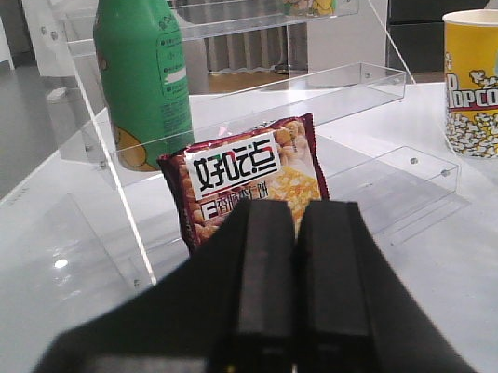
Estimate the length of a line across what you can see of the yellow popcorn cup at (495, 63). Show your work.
True span ≈ 19.4 cm
Edge pixels: (495, 9), (495, 156)
Span in the image = 156 - 9 = 147 px
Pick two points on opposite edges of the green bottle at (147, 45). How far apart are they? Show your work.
True span ≈ 6.2 cm
Edge pixels: (97, 54), (181, 40)
Span in the image = √((181 - 97)² + (54 - 40)²) = 85 px
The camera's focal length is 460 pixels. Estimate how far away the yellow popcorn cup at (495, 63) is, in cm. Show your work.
Depth = focal length × true span / span in the image = 460 × 19.4 / 147 = 60.7 cm
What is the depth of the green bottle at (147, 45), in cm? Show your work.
Depth = focal length × true span / span in the image = 460 × 6.2 / 85 = 33.6 cm
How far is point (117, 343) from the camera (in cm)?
6.1
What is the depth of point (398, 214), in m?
0.48
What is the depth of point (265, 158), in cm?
37.7
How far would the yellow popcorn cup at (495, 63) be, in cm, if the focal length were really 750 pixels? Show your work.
Depth = focal length × true span / span in the image = 750 × 19.4 / 147 = 99.0 cm
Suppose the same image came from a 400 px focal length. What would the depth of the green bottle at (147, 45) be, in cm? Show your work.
Depth = focal length × true span / span in the image = 400 × 6.2 / 85 = 29.2 cm
